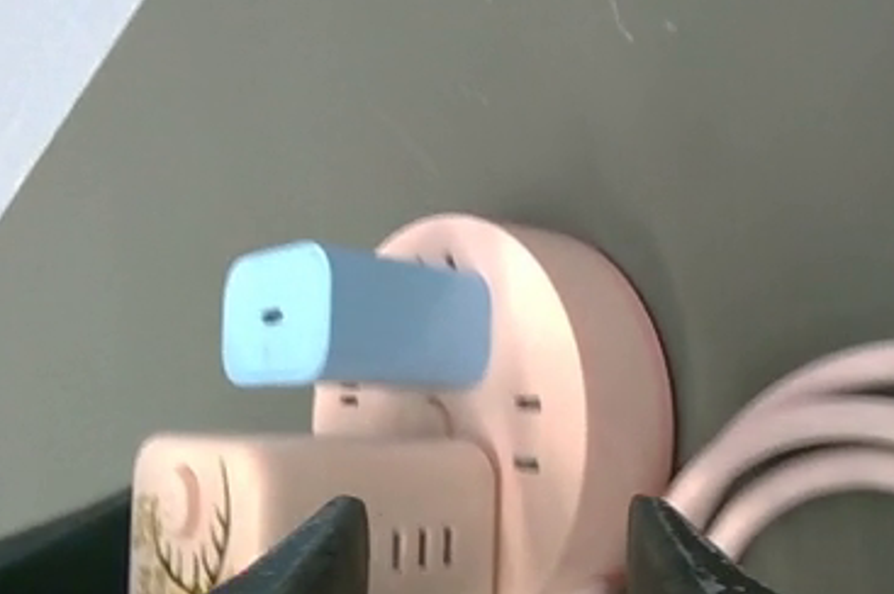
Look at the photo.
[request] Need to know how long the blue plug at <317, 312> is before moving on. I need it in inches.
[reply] 2.3 in
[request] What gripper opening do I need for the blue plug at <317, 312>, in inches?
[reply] 1.0 in
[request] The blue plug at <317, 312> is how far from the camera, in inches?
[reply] 7.4 in
